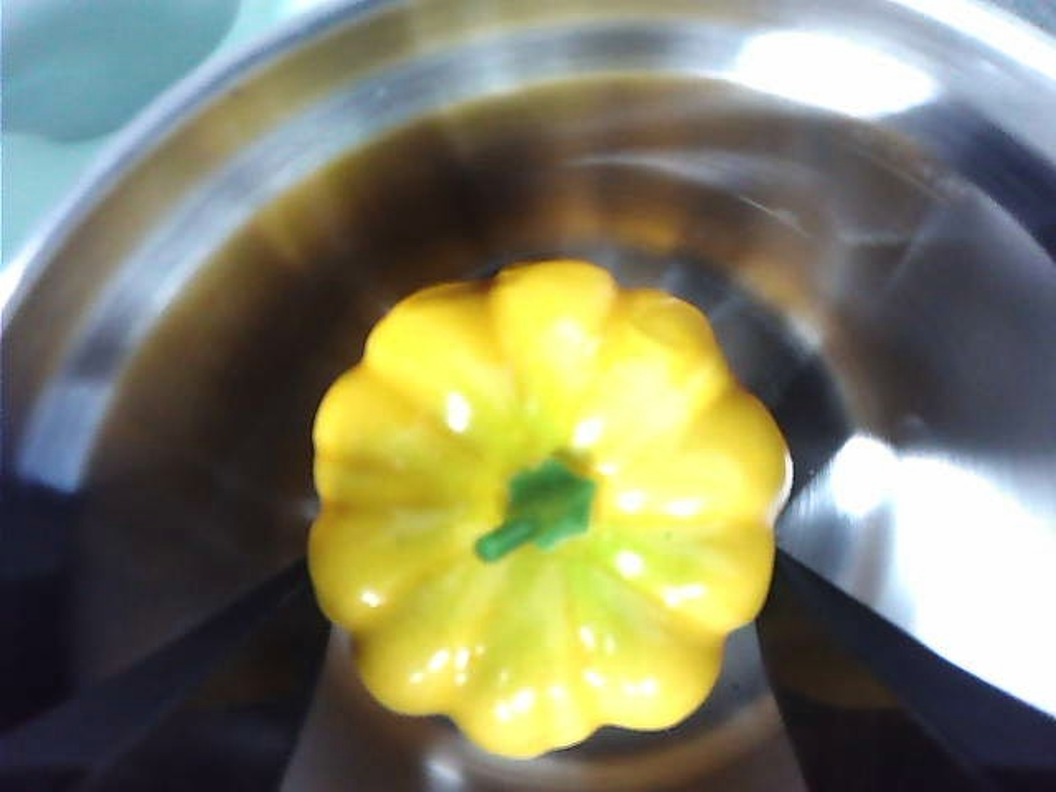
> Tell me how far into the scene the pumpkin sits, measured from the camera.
10.3 centimetres
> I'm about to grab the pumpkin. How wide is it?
6.6 centimetres
